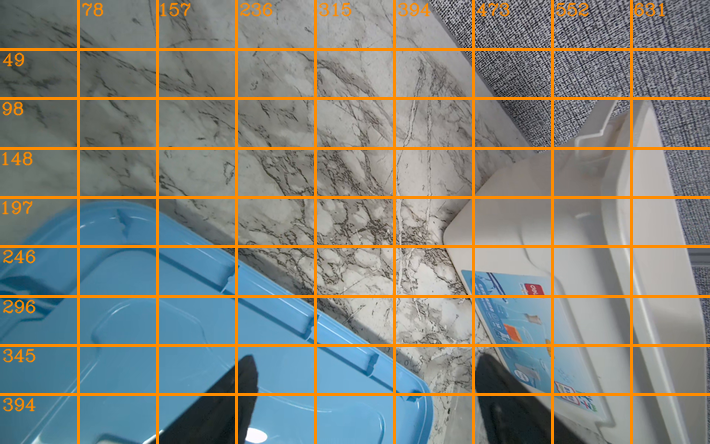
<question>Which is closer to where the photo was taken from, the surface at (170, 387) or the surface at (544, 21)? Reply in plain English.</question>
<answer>Of the surface at (170, 387) and the surface at (544, 21), the shallower in depth is the surface at (170, 387).</answer>
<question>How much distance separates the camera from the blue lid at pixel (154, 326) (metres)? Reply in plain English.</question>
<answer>The z-distance from the camera to the blue lid at pixel (154, 326) is 0.157 m.</answer>
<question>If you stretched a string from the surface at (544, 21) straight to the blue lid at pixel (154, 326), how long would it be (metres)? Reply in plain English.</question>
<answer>The Euclidean distance from the surface at (544, 21) to the blue lid at pixel (154, 326) measures 0.564 m.</answer>
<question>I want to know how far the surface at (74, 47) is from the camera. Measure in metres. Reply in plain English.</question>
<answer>The surface at (74, 47) lies at roughly 0.153 m from the camera.</answer>
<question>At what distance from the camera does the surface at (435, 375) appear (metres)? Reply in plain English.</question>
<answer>In camera coordinates, the surface at (435, 375) has a depth of 0.291 m.</answer>
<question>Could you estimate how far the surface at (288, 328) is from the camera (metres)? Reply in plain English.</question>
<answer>As far as I can tell, the surface at (288, 328) is 0.200 m from the camera.</answer>
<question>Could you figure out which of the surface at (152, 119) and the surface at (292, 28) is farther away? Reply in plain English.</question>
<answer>Between the surface at (292, 28) and the surface at (152, 119), the one that lies farther from the camera is the surface at (292, 28).</answer>
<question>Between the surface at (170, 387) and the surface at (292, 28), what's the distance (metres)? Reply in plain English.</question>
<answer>The Euclidean distance from the surface at (170, 387) to the surface at (292, 28) measures 0.287 m.</answer>
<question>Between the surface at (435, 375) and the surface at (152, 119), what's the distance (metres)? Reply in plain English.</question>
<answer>The distance of the surface at (435, 375) from the surface at (152, 119) is about 0.346 m.</answer>
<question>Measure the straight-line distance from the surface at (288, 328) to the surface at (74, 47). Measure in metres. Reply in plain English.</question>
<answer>The Euclidean distance from the surface at (288, 328) to the surface at (74, 47) measures 0.220 m.</answer>
